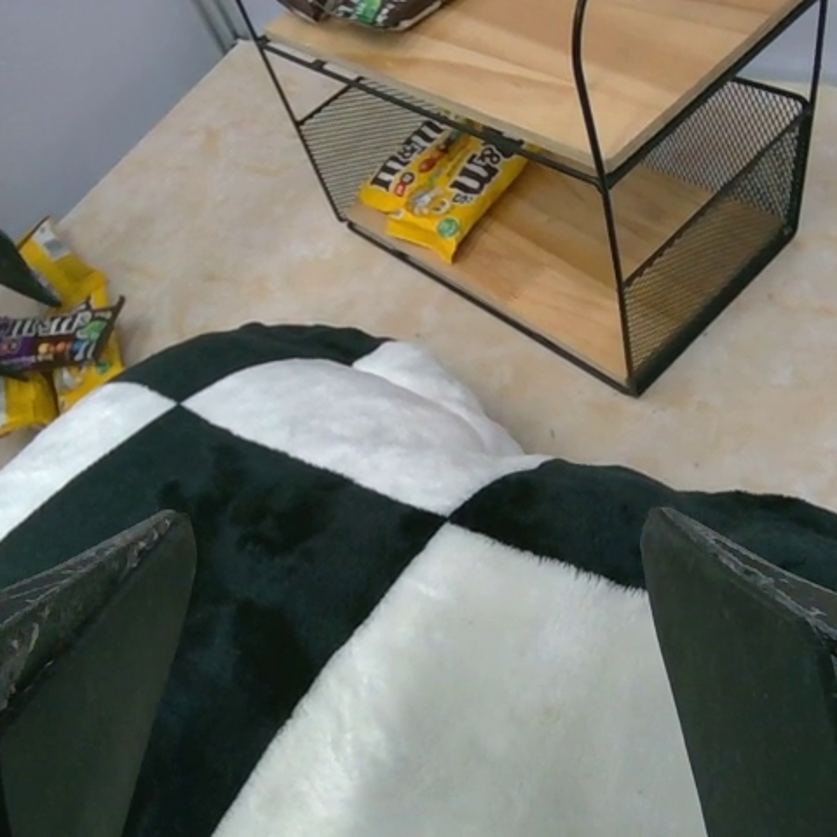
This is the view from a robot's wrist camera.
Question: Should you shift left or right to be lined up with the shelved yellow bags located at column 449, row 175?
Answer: right

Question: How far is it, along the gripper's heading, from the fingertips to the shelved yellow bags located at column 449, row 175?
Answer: around 41.1 cm

